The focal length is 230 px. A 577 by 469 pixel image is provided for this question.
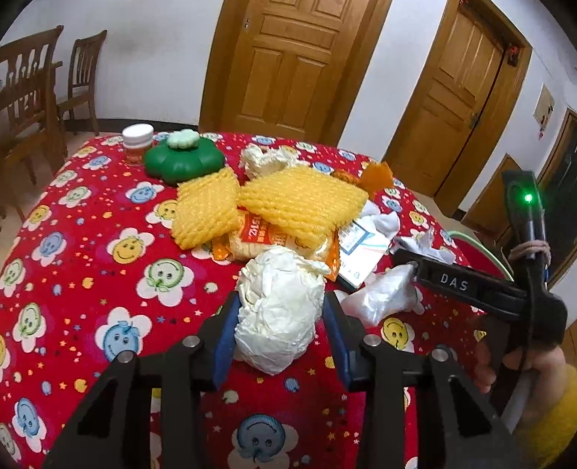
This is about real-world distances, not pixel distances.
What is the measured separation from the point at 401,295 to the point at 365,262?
3.9cm

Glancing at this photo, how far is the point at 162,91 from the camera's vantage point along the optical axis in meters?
1.225

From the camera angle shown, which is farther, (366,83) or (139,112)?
(139,112)

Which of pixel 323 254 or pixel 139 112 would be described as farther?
pixel 139 112

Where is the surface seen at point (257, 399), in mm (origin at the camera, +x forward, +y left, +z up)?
(104, 17, -91)

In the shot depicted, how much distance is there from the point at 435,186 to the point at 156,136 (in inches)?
93.16

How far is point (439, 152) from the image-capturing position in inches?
66.31

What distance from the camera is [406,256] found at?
18.9 cm

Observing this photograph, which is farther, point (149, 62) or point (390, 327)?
point (149, 62)

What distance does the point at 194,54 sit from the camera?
3.492 feet

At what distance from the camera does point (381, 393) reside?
4.8 cm

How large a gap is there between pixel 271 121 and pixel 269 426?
1792 mm

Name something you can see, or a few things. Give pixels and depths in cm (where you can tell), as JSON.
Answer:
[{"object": "red smiley tablecloth", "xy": [81, 260]}, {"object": "clear plastic bag", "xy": [382, 298]}, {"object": "crumpled cream paper ball", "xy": [280, 309], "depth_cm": 10.3}, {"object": "orange snack wrapper", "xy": [258, 234], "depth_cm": 16.4}, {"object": "white-capped jar", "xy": [137, 140], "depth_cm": 20.8}, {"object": "green flower-shaped container", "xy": [182, 159], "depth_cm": 21.8}]

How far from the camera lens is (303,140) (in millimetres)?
1696

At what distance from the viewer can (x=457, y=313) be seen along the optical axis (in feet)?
0.620

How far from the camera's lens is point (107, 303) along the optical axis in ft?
0.372

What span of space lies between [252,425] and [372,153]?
1.714 meters

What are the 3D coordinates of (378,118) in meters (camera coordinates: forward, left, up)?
(1.337, -0.610, 0.785)
